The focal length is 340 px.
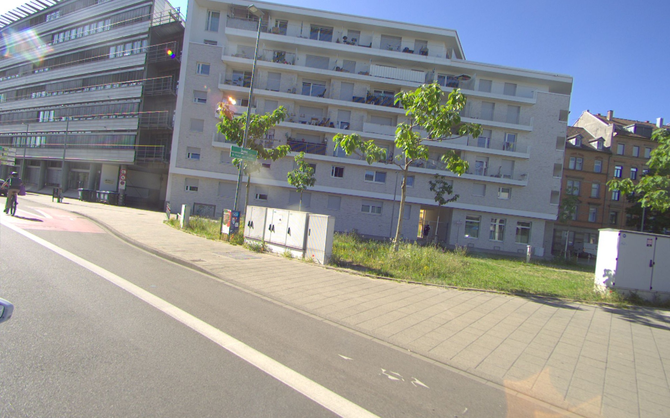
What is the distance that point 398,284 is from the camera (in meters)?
8.27

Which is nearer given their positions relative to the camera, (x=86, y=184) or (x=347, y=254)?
(x=347, y=254)

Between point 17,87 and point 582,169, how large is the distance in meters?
83.8

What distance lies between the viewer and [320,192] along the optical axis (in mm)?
35420

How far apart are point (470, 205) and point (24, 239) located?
113 ft

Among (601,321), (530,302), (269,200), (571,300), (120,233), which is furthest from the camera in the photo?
(269,200)

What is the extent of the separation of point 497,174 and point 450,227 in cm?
706

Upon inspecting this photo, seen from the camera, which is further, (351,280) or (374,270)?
(374,270)

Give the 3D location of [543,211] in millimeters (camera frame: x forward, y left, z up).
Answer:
(36082, -21736, 690)

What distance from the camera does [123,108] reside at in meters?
36.6

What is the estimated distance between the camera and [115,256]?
8.45m

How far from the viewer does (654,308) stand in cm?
900

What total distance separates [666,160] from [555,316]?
1054cm

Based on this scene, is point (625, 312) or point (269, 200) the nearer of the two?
point (625, 312)

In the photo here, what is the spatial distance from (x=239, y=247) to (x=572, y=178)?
185ft

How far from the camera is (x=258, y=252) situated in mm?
11264

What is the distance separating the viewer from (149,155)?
34.1 m

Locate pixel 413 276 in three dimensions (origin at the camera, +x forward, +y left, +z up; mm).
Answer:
(9127, -2035, -1493)

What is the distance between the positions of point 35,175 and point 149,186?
18.7m

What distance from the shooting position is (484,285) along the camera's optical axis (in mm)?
9247

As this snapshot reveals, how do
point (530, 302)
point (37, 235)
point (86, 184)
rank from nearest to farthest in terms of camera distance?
point (530, 302) → point (37, 235) → point (86, 184)

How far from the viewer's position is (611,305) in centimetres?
864

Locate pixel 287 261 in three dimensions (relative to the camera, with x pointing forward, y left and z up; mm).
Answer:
(9879, 1408, -1185)
